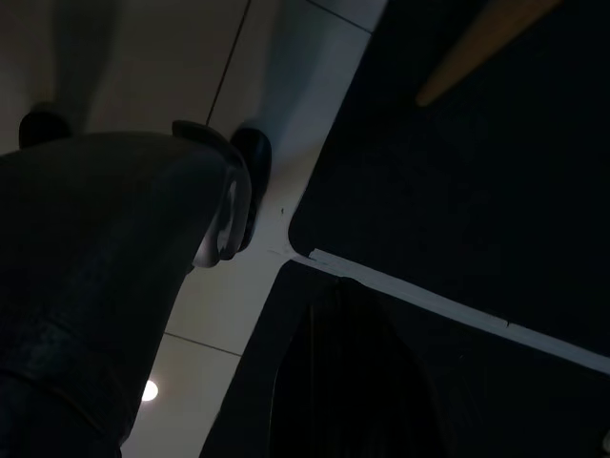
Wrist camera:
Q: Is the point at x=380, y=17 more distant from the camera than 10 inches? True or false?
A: true
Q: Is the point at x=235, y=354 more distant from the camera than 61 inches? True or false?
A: false
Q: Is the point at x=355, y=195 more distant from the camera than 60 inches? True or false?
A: false
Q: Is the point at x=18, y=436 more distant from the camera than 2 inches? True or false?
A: true
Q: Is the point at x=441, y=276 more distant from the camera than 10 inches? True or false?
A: true
